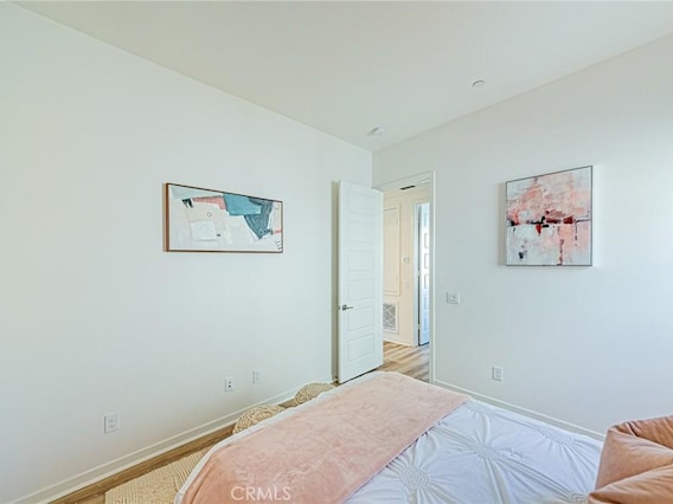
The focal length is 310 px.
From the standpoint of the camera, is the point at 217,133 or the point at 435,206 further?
the point at 435,206

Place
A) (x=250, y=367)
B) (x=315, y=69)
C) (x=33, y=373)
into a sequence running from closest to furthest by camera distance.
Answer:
(x=33, y=373), (x=315, y=69), (x=250, y=367)

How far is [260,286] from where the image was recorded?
2693 mm

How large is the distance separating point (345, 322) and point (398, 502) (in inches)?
91.6

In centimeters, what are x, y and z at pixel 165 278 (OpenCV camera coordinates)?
(-122, 19, 212)

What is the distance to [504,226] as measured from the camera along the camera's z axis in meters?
2.72

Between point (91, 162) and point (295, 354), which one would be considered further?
point (295, 354)

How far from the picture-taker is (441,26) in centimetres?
182

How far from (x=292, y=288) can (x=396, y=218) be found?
269 centimetres

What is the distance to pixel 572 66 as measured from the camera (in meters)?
2.26

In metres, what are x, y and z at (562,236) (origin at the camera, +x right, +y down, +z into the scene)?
(1.70, -0.12, 2.38)

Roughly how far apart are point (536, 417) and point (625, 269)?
131cm

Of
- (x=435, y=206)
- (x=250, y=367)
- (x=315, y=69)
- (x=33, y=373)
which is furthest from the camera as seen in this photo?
(x=435, y=206)

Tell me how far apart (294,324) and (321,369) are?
65cm

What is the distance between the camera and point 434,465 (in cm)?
116

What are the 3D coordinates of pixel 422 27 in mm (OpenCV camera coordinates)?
(502, -1326, 1825)

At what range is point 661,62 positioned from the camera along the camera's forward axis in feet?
6.60

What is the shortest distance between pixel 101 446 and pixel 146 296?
94cm

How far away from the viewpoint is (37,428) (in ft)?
5.32

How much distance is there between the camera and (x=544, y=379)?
249cm

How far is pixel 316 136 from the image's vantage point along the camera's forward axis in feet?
10.6

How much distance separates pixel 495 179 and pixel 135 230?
291 centimetres

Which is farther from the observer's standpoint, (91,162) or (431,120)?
(431,120)
